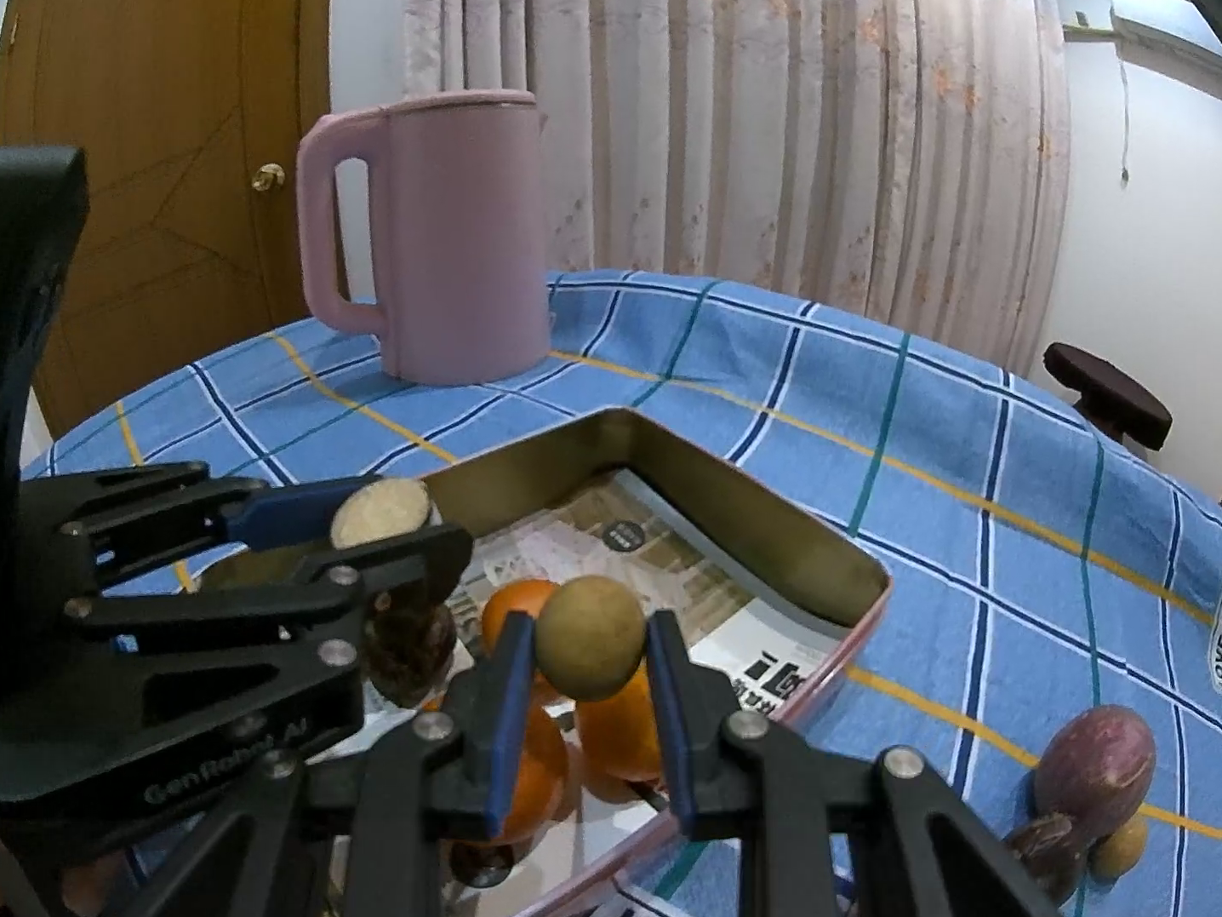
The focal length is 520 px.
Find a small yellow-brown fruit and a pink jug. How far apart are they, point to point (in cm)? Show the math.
Small yellow-brown fruit: pixel (589, 630), depth ≈ 10.8 cm
Pink jug: pixel (456, 188), depth ≈ 28.9 cm
Gap across the image ≈ 24.4 cm
Depth gap = 28.9 − 10.8 = 18.1 cm
Total distance = √(gap across the image² + depth gap²) = √(24.4² + 18.1²) = 30.4 cm
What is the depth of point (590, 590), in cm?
11.3
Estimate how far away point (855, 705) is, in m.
0.16
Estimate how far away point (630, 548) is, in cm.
22.6
